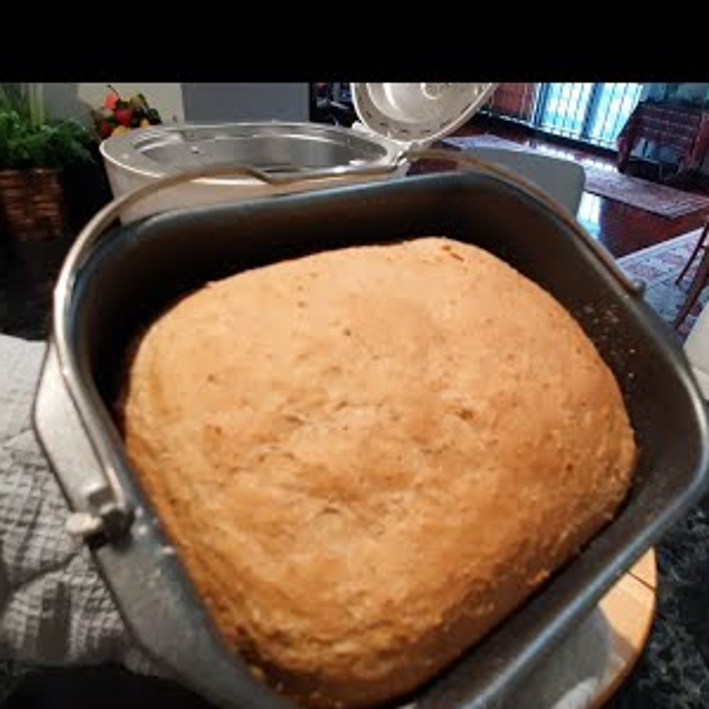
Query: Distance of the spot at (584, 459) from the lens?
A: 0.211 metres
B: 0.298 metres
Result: A
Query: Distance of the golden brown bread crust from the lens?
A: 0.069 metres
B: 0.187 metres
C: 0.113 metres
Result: B
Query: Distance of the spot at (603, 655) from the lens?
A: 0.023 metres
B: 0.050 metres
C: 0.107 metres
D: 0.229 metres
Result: D
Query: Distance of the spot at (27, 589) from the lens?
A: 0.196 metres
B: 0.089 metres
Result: A
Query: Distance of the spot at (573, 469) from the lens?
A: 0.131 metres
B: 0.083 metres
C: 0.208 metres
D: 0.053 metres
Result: C
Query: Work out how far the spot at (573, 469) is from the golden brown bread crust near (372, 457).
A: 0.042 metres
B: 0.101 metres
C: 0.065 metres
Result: C
